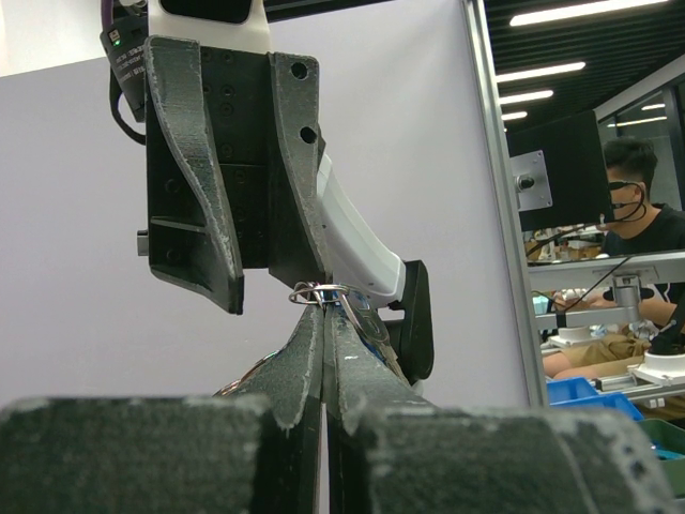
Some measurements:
**please estimate depth for the spot at 313,183
Report lengths in feet. Digits only.**
0.6

**Work out how far the spot at 673,372 is from the camera's viewpoint. Report lengths in feet. Digits only.**
4.1

**From this vantage point, how far off is the spot at 669,330 in feet? Digits only.**
4.1

**Determine whether the spot at 287,77 is positioned farther from the camera than the spot at 644,172.**
No

**How far is the spot at 211,192 from me, looking through this camera in feet? Digits only.**
0.5

**the depth at the spot at 680,87 in feet? Digits only.**
14.8

